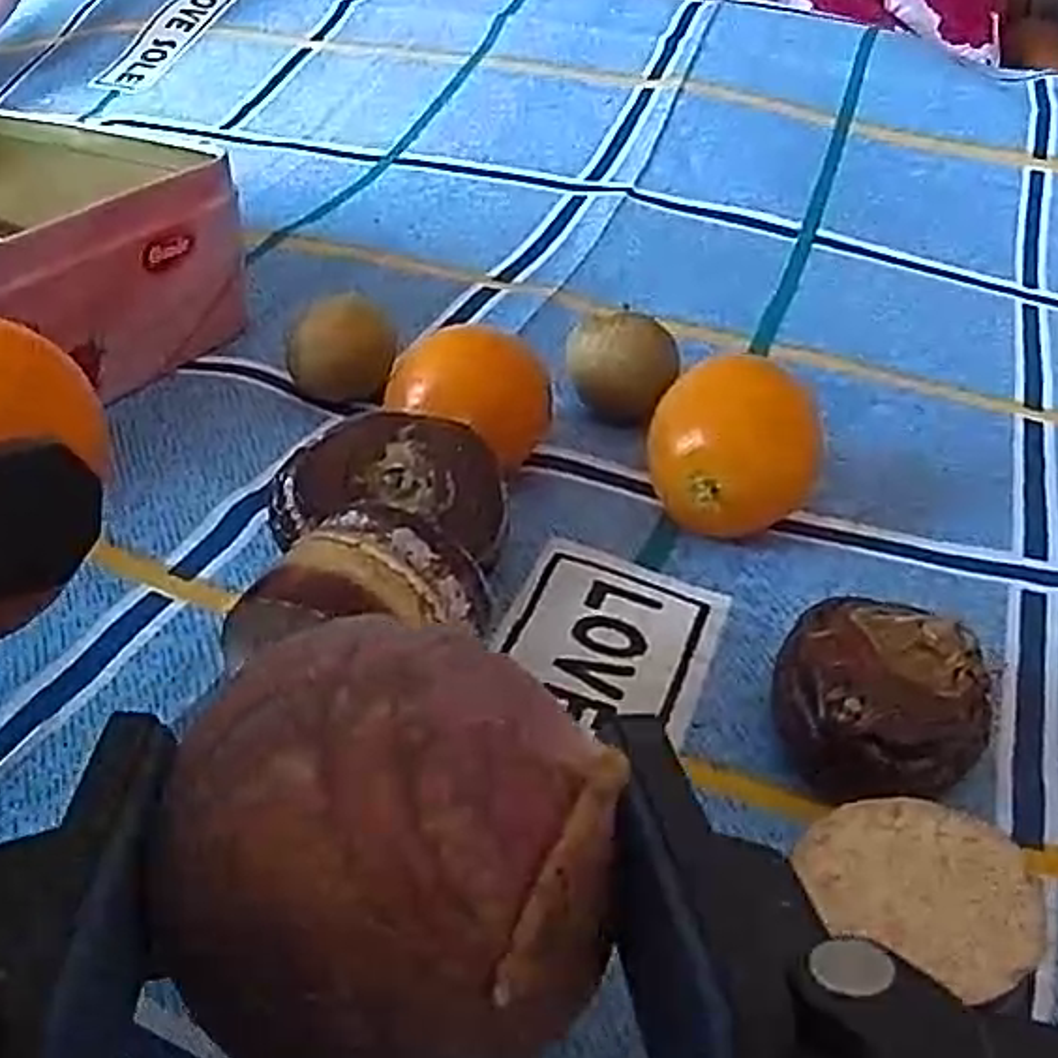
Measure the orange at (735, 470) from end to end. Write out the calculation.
Actual size ~ 3.6 cm
Opposite edges: (735, 355), (735, 537)
Size in the image = 537 - 355 = 182 px
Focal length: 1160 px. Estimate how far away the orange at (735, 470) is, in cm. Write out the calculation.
Distance = focal length * actual size / size in the image = 1160 * 3.6 / 182 = 22.9 cm
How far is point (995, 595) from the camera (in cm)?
20.2
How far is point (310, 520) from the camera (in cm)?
19.9
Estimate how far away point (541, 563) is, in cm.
21.5
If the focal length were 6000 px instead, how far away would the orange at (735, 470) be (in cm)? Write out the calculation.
Distance = focal length * actual size / size in the image = 6000 * 3.6 / 182 = 118.7 cm
